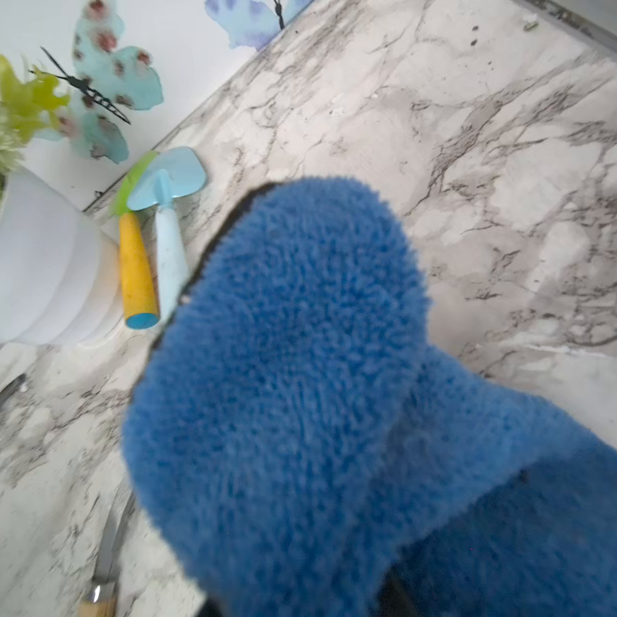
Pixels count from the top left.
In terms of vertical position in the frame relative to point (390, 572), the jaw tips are further up.
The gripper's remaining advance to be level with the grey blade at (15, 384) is 21cm.
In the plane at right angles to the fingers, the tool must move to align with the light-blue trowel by 11cm left and 5cm up.
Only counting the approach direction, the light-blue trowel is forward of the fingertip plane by 25cm.
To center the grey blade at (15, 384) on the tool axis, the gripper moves 29cm left and 13cm down.
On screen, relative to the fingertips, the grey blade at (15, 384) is higher.
